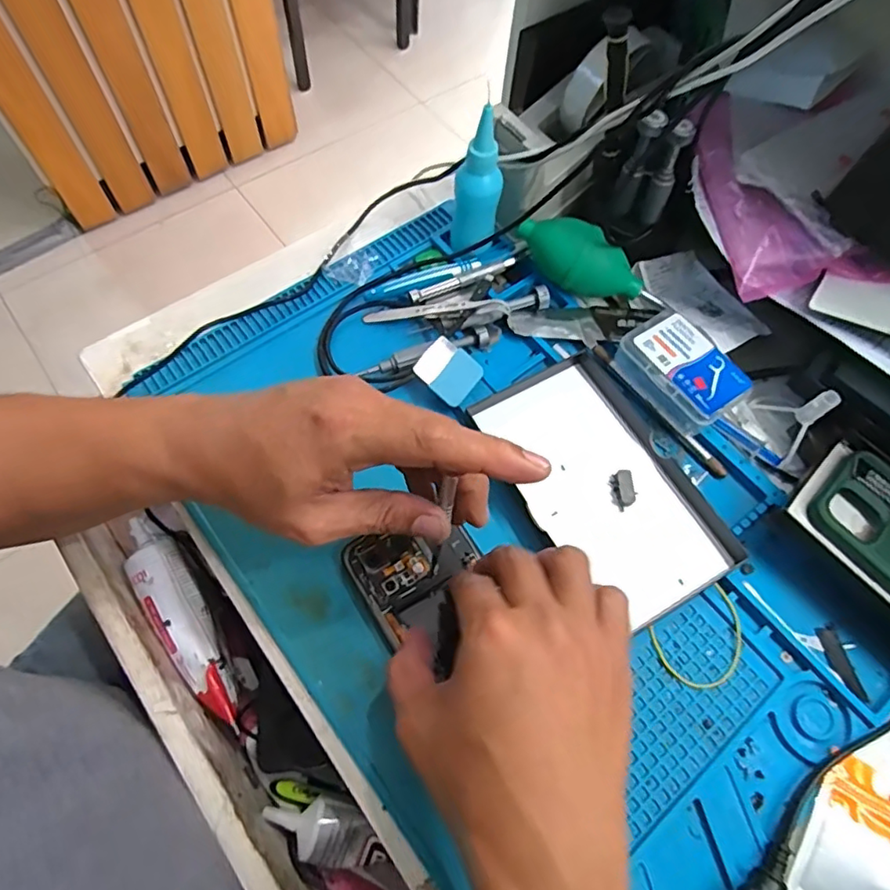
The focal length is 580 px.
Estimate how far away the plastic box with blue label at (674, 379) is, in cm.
41.5
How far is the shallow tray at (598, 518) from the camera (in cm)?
39.1
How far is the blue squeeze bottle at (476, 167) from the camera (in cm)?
42.4
